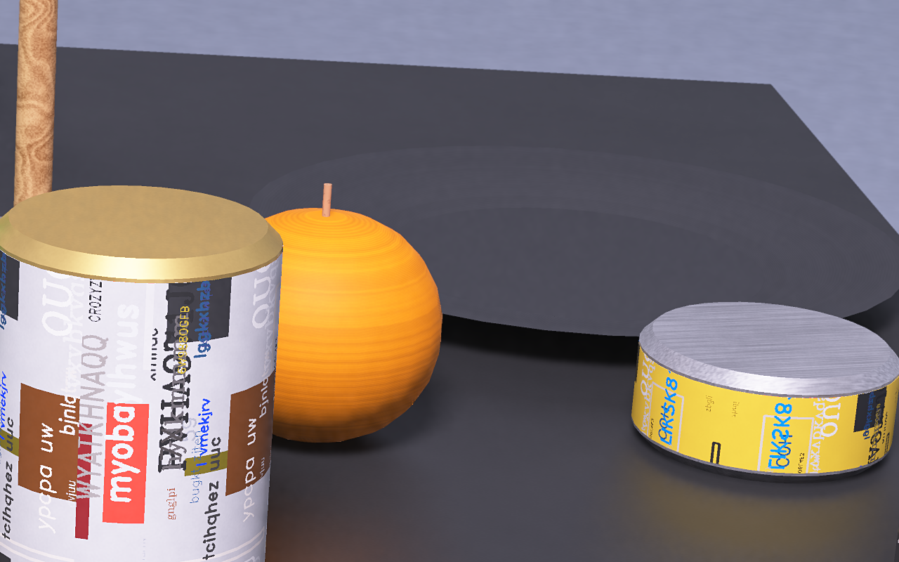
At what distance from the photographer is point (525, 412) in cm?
91.4

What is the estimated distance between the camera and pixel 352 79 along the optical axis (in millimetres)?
1357

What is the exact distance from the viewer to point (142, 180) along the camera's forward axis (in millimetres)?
1151

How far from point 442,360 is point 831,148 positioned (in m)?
3.323

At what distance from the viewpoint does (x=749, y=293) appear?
1048mm

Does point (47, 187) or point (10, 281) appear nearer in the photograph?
point (10, 281)

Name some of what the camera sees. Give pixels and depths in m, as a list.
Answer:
- plate (600, 234): 1.109 m

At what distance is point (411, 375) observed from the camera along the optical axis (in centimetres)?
85.1

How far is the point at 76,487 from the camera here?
688mm

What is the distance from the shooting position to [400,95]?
1.330 meters

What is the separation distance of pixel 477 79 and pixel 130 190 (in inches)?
25.86

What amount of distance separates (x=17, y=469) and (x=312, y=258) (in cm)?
16.8

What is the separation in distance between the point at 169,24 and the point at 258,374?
4.068 metres

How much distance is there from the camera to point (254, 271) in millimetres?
688

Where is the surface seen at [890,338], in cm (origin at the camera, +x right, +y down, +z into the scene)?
(16.3, 2.1, 101.9)

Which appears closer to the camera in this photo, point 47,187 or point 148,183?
point 47,187

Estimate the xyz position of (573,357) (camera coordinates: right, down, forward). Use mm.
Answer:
(44, 27, 971)

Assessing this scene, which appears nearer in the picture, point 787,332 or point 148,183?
point 787,332
